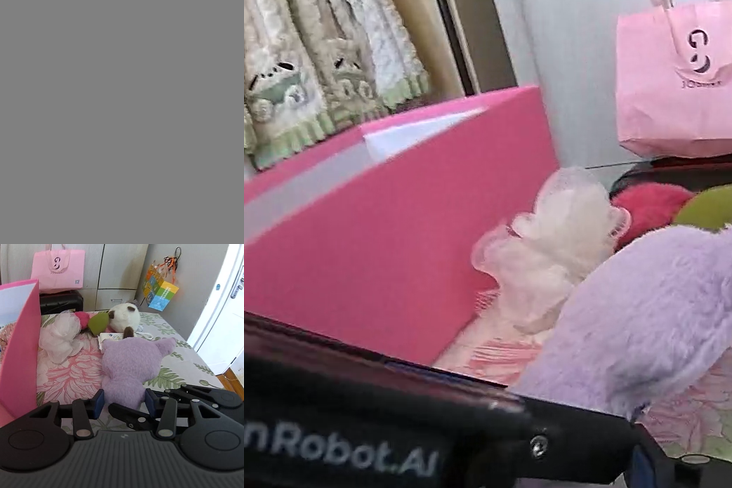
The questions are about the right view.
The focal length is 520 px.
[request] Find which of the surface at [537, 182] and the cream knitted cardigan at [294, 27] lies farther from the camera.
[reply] cream knitted cardigan at [294, 27]
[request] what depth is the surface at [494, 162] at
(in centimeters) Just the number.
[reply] 33.1
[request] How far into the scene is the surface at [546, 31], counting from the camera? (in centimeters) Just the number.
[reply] 100.1
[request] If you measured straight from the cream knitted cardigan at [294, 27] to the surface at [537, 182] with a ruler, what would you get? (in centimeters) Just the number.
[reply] 89.6
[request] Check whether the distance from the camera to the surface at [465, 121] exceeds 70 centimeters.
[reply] No.
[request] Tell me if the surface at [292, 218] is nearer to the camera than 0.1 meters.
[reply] No.
